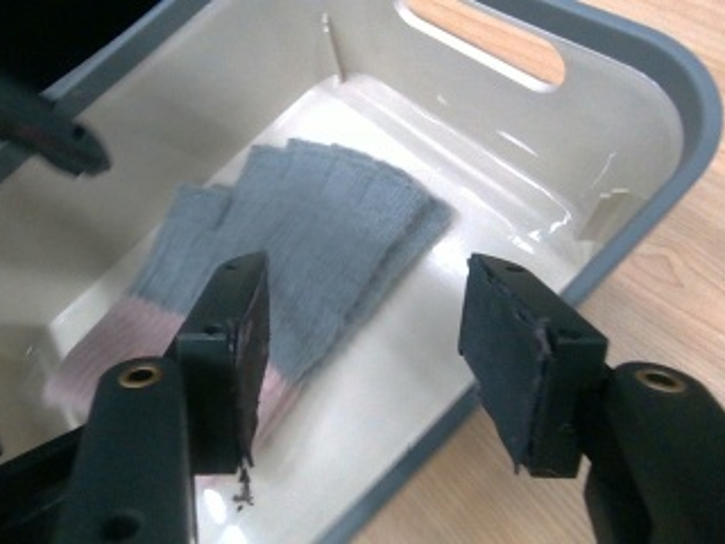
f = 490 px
Between the spot at pixel [606, 515] and the spot at pixel [259, 125], the object deeper in the scene is the spot at pixel [259, 125].
The distance between the camera and the spot at pixel [35, 370] comes out to 23.3 centimeters.
The spot at pixel [171, 411] and the spot at pixel [397, 128] sit about 22.1 centimeters from each other.
